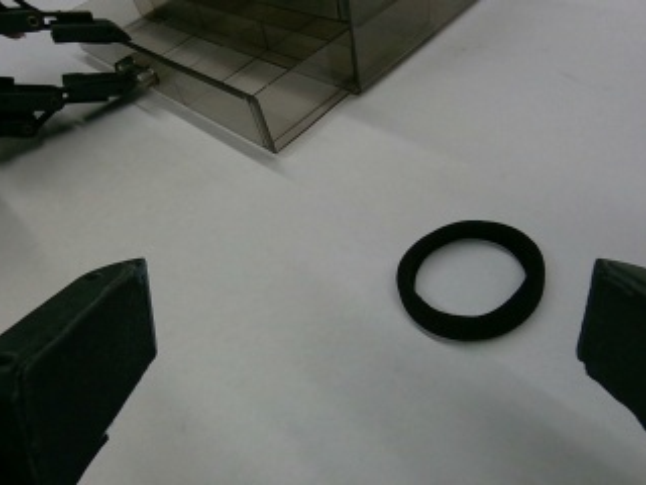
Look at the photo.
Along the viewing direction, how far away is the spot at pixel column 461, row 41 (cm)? 25
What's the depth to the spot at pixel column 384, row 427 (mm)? 125
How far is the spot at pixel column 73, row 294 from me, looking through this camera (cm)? 7
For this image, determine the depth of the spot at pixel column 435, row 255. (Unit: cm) 16
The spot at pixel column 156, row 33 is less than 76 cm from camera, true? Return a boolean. True
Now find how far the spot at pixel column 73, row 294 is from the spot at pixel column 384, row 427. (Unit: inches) 4
